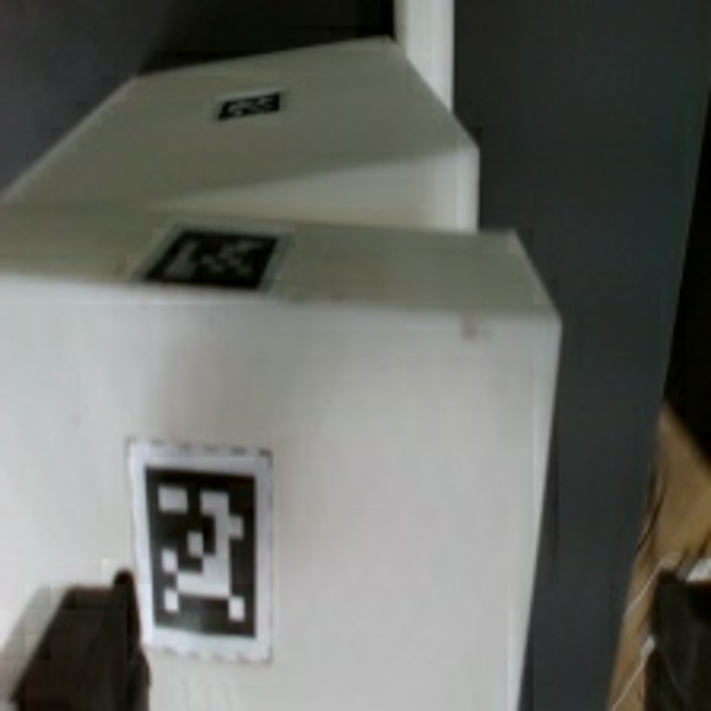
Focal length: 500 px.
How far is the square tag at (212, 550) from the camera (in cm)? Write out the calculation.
Actual span ~ 2.3 cm
Edge pixels: (138, 550), (268, 550)
Apparent span = 268 - 138 = 130 px
Depth = focal length * actual span / apparent span = 500 * 2.3 / 130 = 8.8 cm
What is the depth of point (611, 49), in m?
0.253
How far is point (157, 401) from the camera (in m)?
0.083
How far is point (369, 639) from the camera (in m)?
0.092
